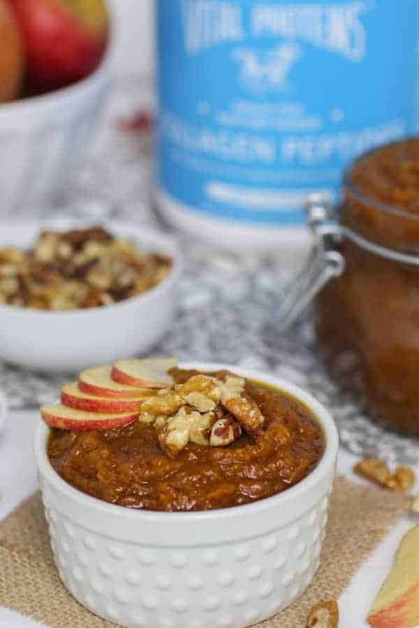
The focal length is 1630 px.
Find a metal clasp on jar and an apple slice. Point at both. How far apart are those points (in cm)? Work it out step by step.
Metal clasp on jar: at (313, 262), depth ≈ 60.0 cm
Apple slice: at (84, 419), depth ≈ 49.2 cm
Gap across the image ≈ 9.2 cm
Depth gap = 60.0 − 49.2 = 10.8 cm
Straight-line distance = √(gap across the image² + depth gap²) = √(9.2² + 10.8²) = 14.2 cm
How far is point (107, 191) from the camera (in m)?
0.83
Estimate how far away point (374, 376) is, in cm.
57.1
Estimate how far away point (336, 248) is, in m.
0.59
